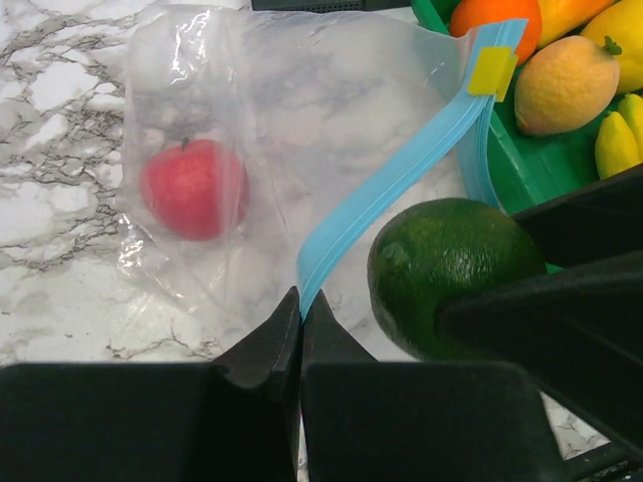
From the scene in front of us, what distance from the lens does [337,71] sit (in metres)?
0.368

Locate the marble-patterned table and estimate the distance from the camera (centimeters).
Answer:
(60, 231), 33.0 centimeters

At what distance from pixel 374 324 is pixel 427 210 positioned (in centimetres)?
22.0

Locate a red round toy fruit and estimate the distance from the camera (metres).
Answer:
(193, 187), 0.281 metres

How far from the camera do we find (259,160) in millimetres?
352

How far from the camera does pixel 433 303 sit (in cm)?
12.7

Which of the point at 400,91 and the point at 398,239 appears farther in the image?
the point at 400,91

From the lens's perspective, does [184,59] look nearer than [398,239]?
No

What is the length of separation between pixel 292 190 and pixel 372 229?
0.079 m

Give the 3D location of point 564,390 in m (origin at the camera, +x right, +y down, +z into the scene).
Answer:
(0.068, 0.041, 0.111)

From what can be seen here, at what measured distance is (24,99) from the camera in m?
0.341

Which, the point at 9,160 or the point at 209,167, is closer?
the point at 209,167

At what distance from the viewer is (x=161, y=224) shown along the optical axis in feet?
1.094

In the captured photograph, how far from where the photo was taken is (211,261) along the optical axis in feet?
1.110

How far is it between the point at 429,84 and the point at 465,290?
1.004 feet

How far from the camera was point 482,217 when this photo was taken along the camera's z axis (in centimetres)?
13.4

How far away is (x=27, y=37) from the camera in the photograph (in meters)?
0.348

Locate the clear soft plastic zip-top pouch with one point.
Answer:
[292, 100]

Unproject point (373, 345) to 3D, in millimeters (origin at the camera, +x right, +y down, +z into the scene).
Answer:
(42, 87, 341)

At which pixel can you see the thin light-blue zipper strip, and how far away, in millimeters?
(397,181), 123 millimeters

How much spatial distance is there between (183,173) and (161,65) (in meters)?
0.142
